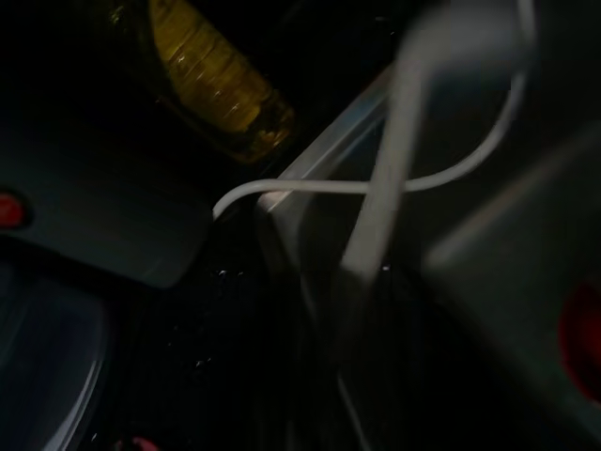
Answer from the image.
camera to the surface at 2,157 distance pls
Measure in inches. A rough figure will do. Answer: 10 in.
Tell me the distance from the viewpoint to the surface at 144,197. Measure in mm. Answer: 318 mm.
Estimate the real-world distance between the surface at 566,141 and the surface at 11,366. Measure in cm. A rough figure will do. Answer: 56 cm.
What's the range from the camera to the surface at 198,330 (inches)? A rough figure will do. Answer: 12 in.
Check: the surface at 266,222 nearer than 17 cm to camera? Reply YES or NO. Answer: NO.
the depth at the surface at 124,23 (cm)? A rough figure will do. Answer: 28 cm.
